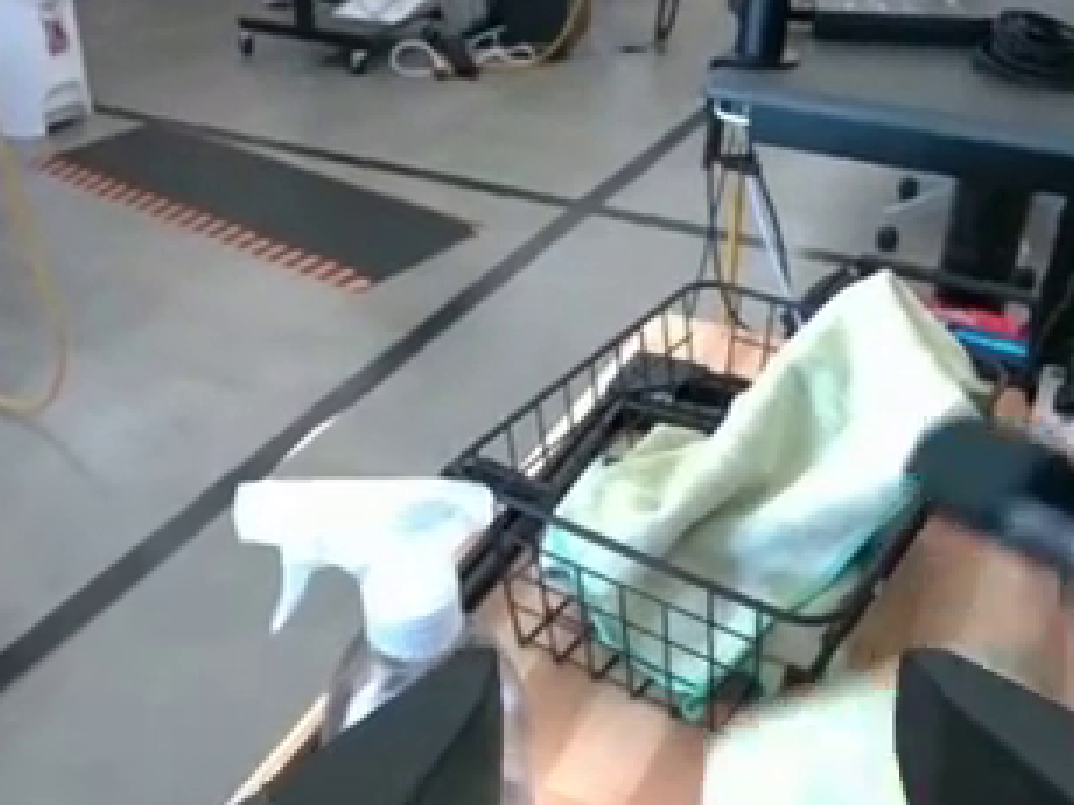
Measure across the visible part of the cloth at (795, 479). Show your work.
Physical span ≈ 24.9 cm
Opposite edges: (608, 646), (951, 341)
Apparent span = √((951 − 608)² + (646 − 341)²) = 459 px
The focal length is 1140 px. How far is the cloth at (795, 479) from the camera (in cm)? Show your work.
Distance from the camera = focal length × physical span / apparent span = 1140 × 24.9 / 459 = 61.8 cm
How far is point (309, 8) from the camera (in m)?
4.42
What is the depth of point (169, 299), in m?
2.84
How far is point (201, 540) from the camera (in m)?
2.08
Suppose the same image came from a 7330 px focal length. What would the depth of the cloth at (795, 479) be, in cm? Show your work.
Distance from the camera = focal length × physical span / apparent span = 7330 × 24.9 / 459 = 397.6 cm
